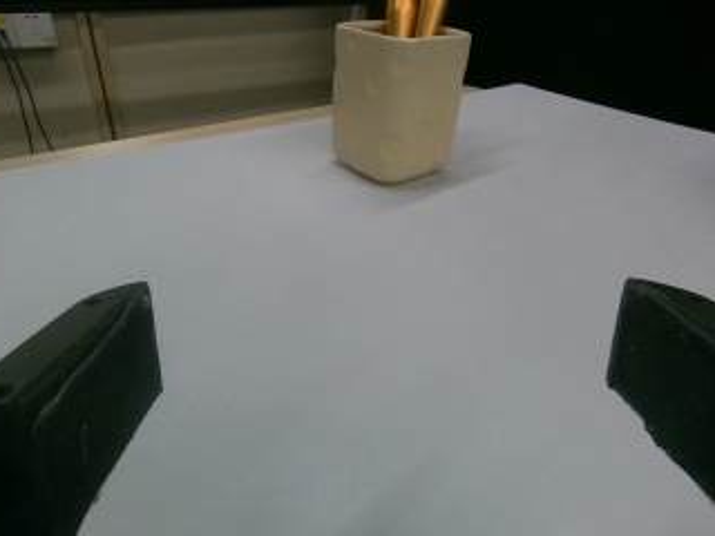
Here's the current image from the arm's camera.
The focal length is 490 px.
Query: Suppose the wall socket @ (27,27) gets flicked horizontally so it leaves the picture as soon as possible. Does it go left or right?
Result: left
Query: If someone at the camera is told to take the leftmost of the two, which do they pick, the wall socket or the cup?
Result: the wall socket
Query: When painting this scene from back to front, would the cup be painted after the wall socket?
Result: yes
